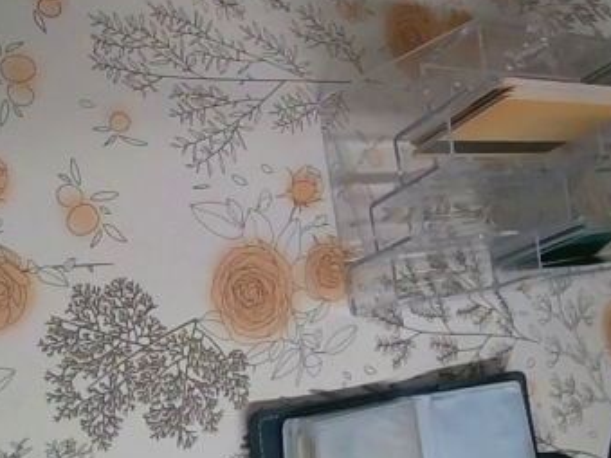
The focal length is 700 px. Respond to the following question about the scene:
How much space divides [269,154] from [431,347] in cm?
12.4

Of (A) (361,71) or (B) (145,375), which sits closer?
(B) (145,375)

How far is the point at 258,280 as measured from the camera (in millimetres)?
298

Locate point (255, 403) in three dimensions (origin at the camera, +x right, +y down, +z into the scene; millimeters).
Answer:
(-21, 70, 289)

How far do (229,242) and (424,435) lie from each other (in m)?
0.12

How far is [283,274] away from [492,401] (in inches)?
4.87

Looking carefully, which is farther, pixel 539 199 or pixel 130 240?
pixel 539 199

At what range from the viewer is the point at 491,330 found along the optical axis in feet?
1.23

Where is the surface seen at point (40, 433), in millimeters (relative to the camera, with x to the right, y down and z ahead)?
(-91, 70, 238)

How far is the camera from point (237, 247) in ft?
0.97

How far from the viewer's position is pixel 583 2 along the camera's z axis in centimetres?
48.3

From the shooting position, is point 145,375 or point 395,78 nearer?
point 145,375

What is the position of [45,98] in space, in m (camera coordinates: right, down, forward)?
(-0.098, -0.049, 0.256)

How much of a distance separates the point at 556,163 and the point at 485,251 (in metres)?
0.06

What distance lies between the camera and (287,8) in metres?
0.33

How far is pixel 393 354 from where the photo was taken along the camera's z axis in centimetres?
33.5

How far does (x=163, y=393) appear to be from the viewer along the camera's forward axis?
266 mm

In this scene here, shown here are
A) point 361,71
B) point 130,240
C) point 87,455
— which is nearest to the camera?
point 87,455

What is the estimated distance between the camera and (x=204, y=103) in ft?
0.97

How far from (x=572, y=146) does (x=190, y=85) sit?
0.18 metres

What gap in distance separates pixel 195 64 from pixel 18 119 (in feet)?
0.27

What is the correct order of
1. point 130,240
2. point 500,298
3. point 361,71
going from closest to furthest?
point 130,240 < point 361,71 < point 500,298

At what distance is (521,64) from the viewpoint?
26.5 centimetres
